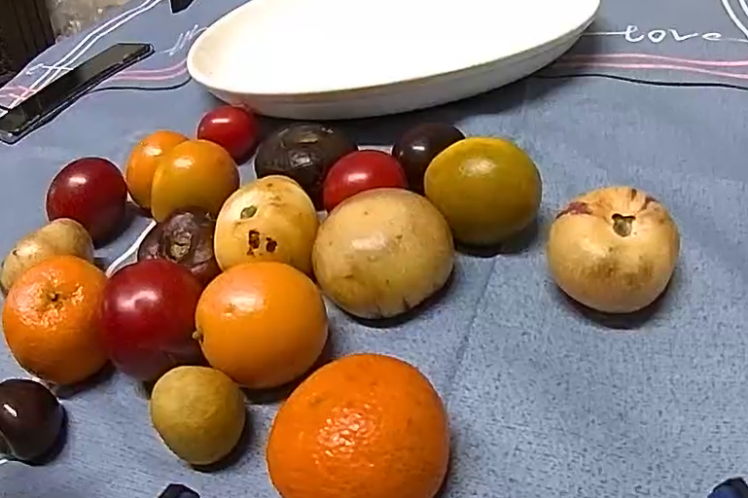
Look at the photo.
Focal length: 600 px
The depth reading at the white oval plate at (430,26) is 365 millimeters.
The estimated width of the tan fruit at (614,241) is 39 millimeters.
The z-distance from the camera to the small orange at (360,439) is 123 millimeters.
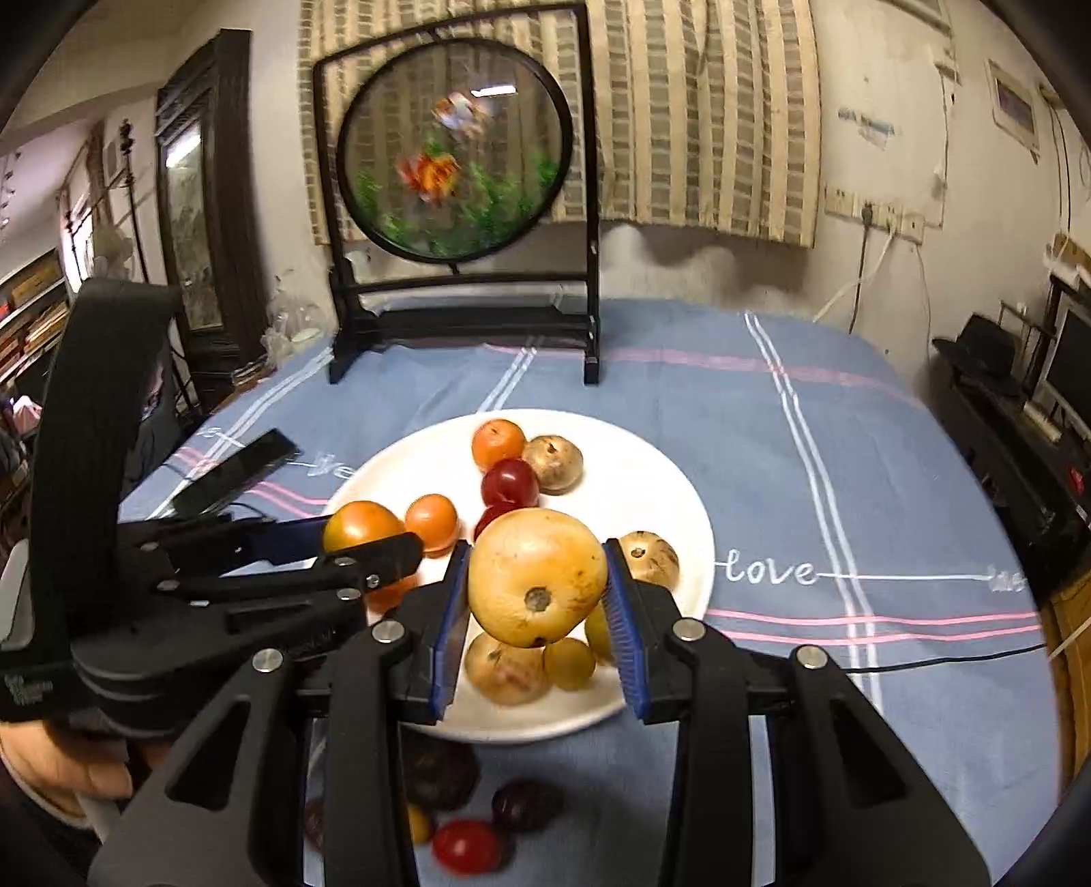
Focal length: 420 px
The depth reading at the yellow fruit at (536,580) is 98 millimeters.
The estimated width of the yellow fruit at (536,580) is 36 millimeters.
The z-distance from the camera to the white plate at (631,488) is 297 millimeters.
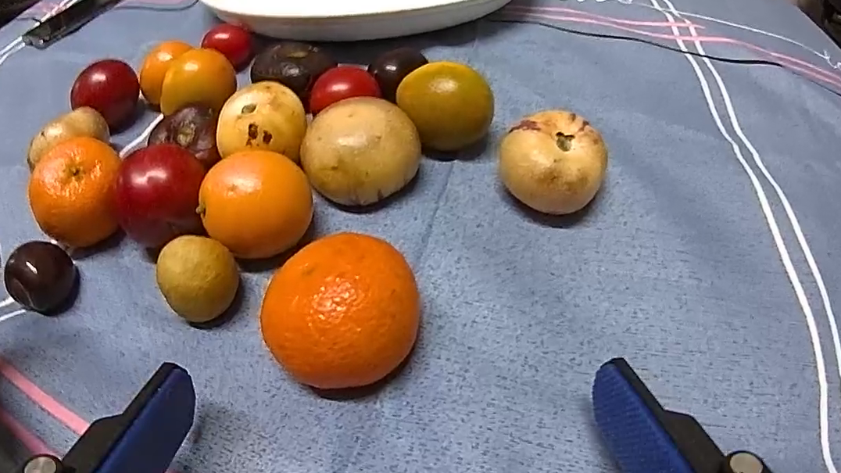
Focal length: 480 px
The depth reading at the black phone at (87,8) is 382 millimeters.
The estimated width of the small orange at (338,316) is 42 millimeters.
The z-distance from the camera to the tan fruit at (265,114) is 172 millimeters.
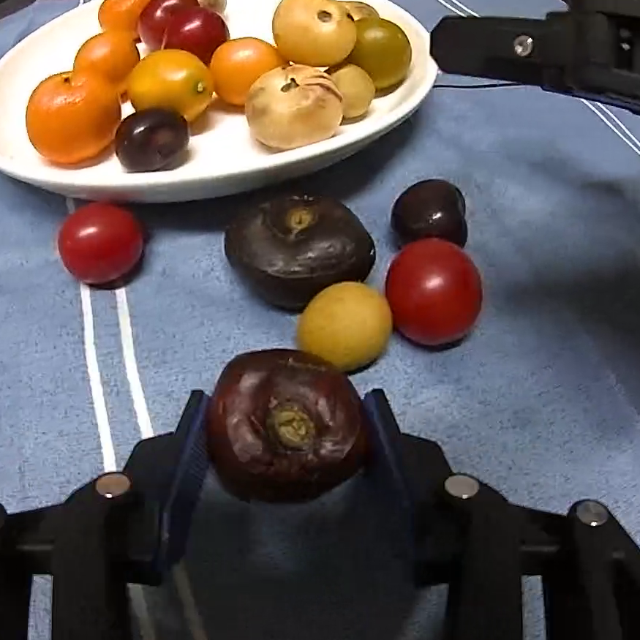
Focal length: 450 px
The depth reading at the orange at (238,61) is 186 millimeters.
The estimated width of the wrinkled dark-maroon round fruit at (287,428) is 39 millimeters.
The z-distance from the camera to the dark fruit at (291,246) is 138 millimeters.
